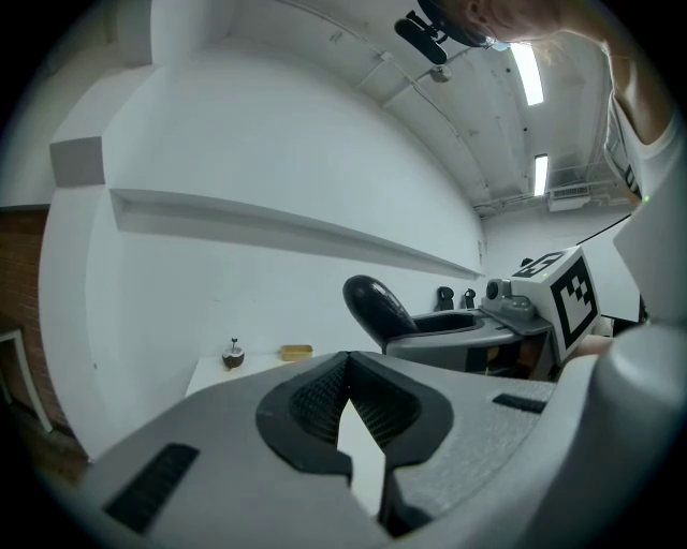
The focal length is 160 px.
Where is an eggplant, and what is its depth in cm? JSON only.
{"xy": [374, 306], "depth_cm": 13.1}
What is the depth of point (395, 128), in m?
1.535
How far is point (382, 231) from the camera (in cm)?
118.9
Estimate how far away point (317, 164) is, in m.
0.906
